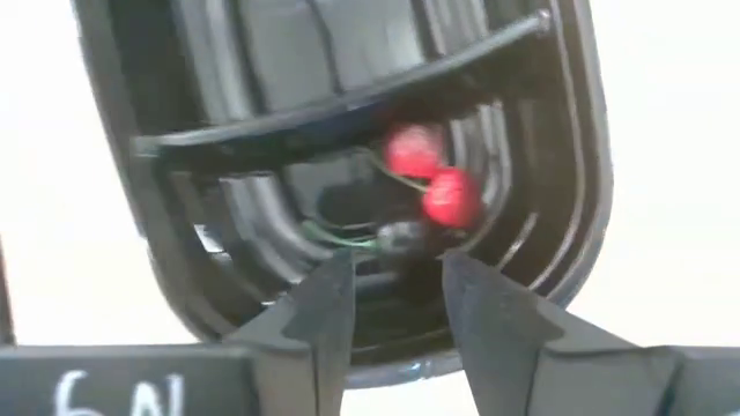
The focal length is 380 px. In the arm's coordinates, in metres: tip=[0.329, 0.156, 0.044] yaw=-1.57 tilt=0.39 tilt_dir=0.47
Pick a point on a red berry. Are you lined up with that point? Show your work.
Red berry: at (451, 201)
Where the gripper would land: (413, 259)
Offset right in the picture: about 0.014 m
Offset up in the picture: about 0.021 m
Picture right, in the arm's axes = (cos(yaw), sin(yaw)) = (cos(-1.57), sin(-1.57)) = (0.001, -1.000)
Picture up, in the arm's axes = (-sin(yaw), cos(yaw)) = (1.000, 0.001)
Move = offset right * picture right + offset up * picture up = 0.014 * (0.001, -1.000) + 0.021 * (1.000, 0.001) = (0.021, -0.014) m
Goal = tip + move = (0.329, 0.156) + (0.021, -0.014) = (0.350, 0.142) m
Length of the move = sqrt(0.021^2 + (-0.014)^2) = 0.025 m
Lined up (within 0.02 m)? 0.025 >= 0.02, so no
